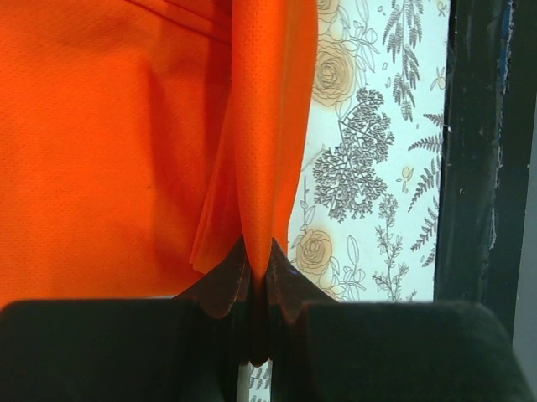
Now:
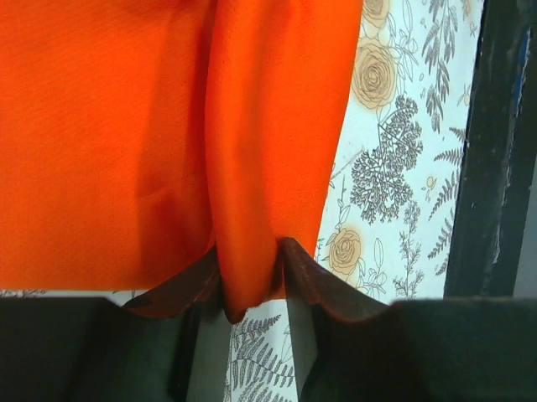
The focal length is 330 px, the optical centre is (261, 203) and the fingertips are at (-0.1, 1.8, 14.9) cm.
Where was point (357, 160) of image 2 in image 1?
[318, 159]
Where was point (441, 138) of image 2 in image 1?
[415, 126]
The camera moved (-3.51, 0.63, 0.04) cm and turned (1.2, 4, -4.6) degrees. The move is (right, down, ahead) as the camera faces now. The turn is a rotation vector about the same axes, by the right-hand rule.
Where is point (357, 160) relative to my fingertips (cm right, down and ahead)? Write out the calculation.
Match in image 1: (318, 159)
Lens distortion: small
With the camera's turn undone = (318, 159) rotated by (-1.2, -4, 4.6) degrees = (297, 170)
Shift in x = 297 − 357 = -60 px
Pixels from centre = 297 − 261 = 36 px
Depth = (focal length × move right − pixels from centre × move ahead) / shift = (330 × (-3.51) − 36 × 0.04) / (-60) = (-1158.3 − 1.44) / (-60) = -1159.74 / (-60) = 19.3 cm
Right of the camera = (x − centre x) × depth / focal length = (357 − 261) × 19.3 / 330 = 5.6 cm
Down from the camera = (y − centre y) × depth / focal length = (160 − 203) × 19.3 / 330 = -2.5 cm
From the fingertips = (right, down, depth) − fingertips = (5.6, -2.5, 19.3) − (-0.1, 1.8, 14.9) = (5.7, -4.3, 4.4) cm
If I closed now, would that point be between the fingertips? no
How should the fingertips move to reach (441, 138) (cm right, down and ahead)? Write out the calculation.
Match in image 1: (415, 126)
Lens distortion: small
With the camera's turn undone = (415, 126) rotated by (-1.2, -4, 4.6) degrees = (392, 147)
Shift in x = 392 − 441 = -49 px
Pixels from centre = 392 − 261 = 131 px
Depth = (focal length × move right − pixels from centre × move ahead) / shift = (330 × (-3.51) − 131 × 0.04) / (-49) = (-1158.3 − 5.24) / (-49) = -1163.54 / (-49) = 23.7 cm
Right of the camera ≈ 13.1 cm
Down from the camera ≈ -4.8 cm
From the fingertips = (right, down, depth) − fingertips = (13.1, -4.8, 23.7) − (-0.1, 1.8, 14.9) = (13.2, -6.6, 8.8) cm
If I closed now, would that point be between the fingertips? no
